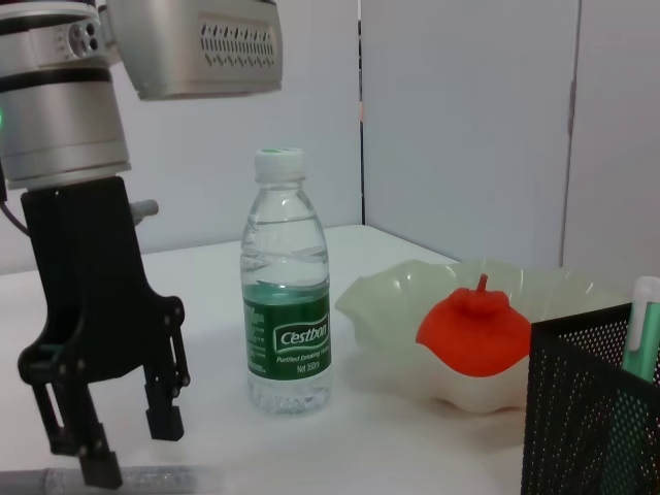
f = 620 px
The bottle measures 5.7 centimetres across.
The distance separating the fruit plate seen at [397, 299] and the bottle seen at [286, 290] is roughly 16.4 centimetres.
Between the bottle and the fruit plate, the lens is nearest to the bottle.
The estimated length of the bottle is 17.7 centimetres.
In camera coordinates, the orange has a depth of 43.0 centimetres.
